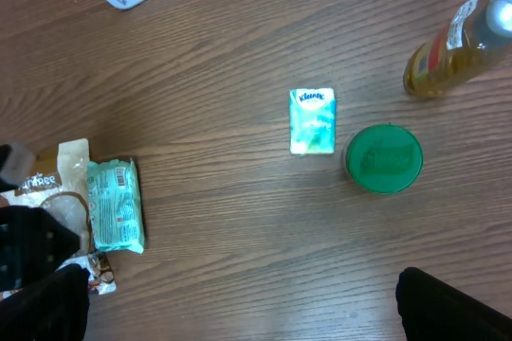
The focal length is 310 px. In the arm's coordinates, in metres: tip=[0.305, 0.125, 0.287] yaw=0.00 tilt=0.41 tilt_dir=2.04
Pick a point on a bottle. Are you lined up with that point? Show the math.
Bottle: pixel (473, 42)
Going straight down, the gripper lands at: (297, 181)
Gap right in the picture ≈ 0.129 m
Gap up in the picture ≈ 0.116 m
Picture right, in the arm's axes = (cos(yaw), sin(yaw)) = (cos(0.00), sin(0.00)) = (1.000, 0.000)
Picture up, in the arm's axes = (-sin(yaw), cos(yaw)) = (0.000, 1.000)
Move = gap right × picture right + gap up × picture up = 0.129 × (1.000, 0.000) + 0.116 × (0.000, 1.000) = (0.129, 0.116) m
Target = tip + move = (0.305, 0.125) + (0.129, 0.116) = (0.434, 0.241) m
Length of the move = √(0.129² + 0.116²) = 0.173 m
Lined up (within 0.02 m)? 0.173 ≥ 0.02, so no
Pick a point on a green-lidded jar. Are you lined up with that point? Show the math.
Green-lidded jar: pixel (382, 155)
Going straight down, the gripper lands at: (297, 181)
Gap right in the picture ≈ 0.082 m
Gap up in the picture ≈ 0.035 m
Picture right, in the arm's axes = (cos(yaw), sin(yaw)) = (cos(0.00), sin(0.00)) = (1.000, 0.000)
Picture up, in the arm's axes = (-sin(yaw), cos(yaw)) = (0.000, 1.000)
Move = gap right × picture right + gap up × picture up = 0.082 × (1.000, 0.000) + 0.035 × (0.000, 1.000) = (0.082, 0.035) m
Target = tip + move = (0.305, 0.125) + (0.082, 0.035) = (0.387, 0.160) m
Length of the move = √(0.082² + 0.035²) = 0.089 m
Lined up (within 0.02 m)? 0.089 ≥ 0.02, so no
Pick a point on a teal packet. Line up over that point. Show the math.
Teal packet: pixel (115, 198)
Going straight down, the gripper lands at: (297, 181)
Gap right in the picture ≈ -0.245 m
Gap up in the picture ≈ -0.027 m
Picture right, in the arm's axes = (cos(yaw), sin(yaw)) = (cos(0.00), sin(0.00)) = (1.000, 0.000)
Picture up, in the arm's axes = (-sin(yaw), cos(yaw)) = (0.000, 1.000)
Move = gap right × picture right + gap up × picture up = -0.245 × (1.000, 0.000) + (-0.027) × (0.000, 1.000) = (-0.245, -0.027) m
Target = tip + move = (0.305, 0.125) + (-0.245, -0.027) = (0.060, 0.098) m
Length of the move = √((-0.245)² + (-0.027)²) = 0.246 m
Already lined up (within 0.02 m)? 0.246 ≥ 0.02, so no
